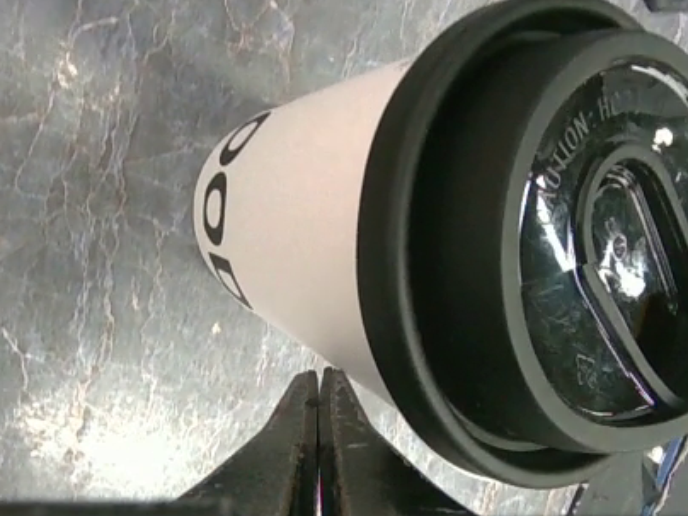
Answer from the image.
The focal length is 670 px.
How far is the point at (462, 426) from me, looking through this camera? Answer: 10.7cm
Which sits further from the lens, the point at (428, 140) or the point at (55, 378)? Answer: The point at (55, 378)
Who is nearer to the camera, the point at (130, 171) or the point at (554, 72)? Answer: The point at (554, 72)
